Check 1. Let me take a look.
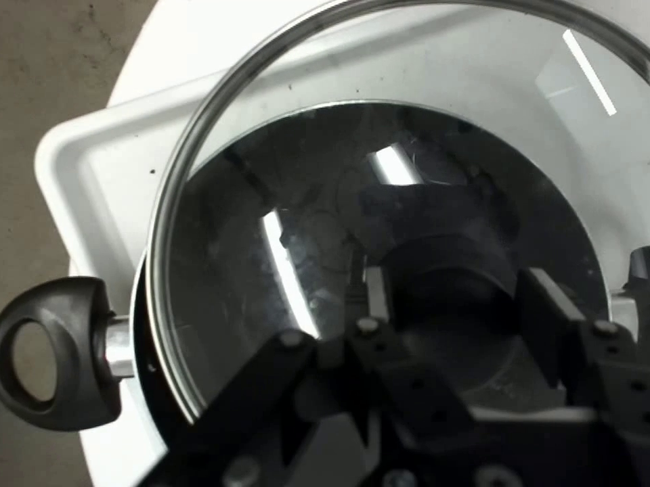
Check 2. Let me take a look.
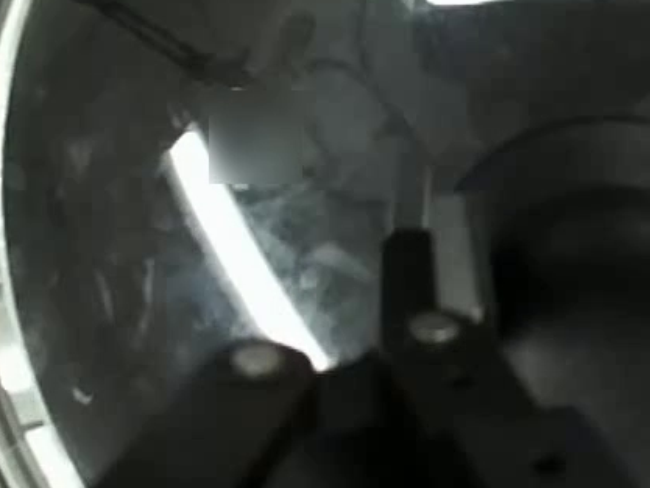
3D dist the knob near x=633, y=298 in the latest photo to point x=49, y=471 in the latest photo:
12.6 centimeters.
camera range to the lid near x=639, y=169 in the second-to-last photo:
33.4 centimeters.
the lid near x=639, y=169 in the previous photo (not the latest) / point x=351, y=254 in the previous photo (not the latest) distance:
24.6 centimeters.
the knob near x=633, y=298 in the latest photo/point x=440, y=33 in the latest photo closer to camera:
The knob near x=633, y=298 in the latest photo.
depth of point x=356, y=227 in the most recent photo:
22.2 centimeters.
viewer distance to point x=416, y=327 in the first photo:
16.4 centimeters.
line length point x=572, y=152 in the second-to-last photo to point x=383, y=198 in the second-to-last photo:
19.5 centimeters.
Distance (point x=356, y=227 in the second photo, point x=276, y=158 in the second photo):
2.1 centimeters.
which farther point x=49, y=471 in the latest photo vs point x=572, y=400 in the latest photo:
Point x=49, y=471 in the latest photo.
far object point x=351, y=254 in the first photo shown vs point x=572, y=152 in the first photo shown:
Point x=572, y=152 in the first photo shown.
